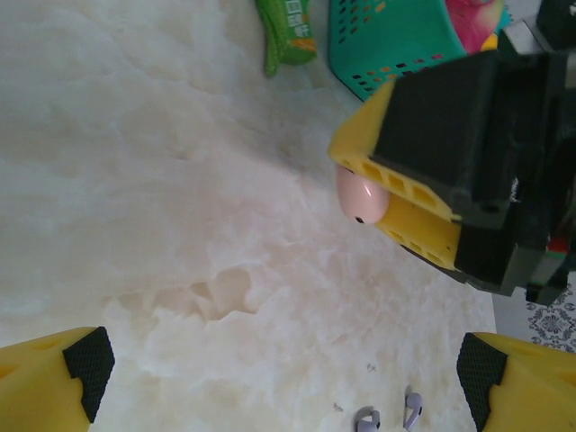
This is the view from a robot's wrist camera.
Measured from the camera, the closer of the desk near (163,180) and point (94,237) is point (94,237).
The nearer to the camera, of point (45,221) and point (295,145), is point (45,221).
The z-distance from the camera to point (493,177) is 108 millimetres.
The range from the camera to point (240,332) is 196 millimetres.
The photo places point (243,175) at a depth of 215 millimetres.
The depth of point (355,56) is 287 millimetres.
